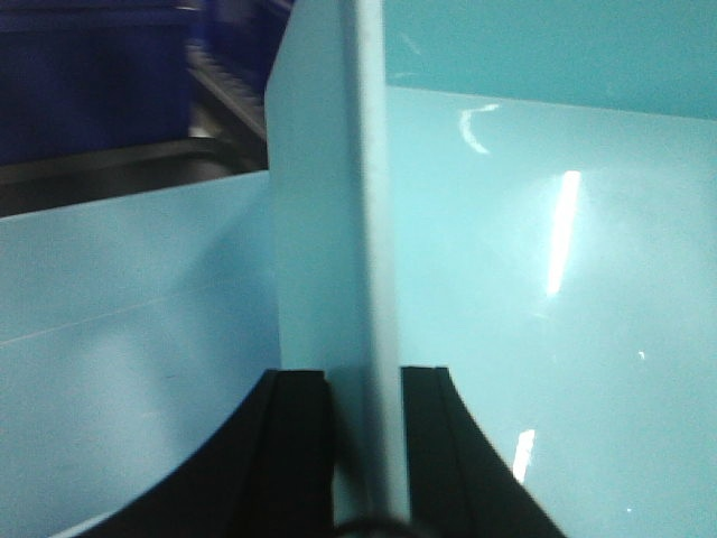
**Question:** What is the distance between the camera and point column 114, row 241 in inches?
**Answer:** 14.8 inches

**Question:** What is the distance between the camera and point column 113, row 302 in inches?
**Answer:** 14.5 inches

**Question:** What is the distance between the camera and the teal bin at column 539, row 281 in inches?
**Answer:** 9.0 inches

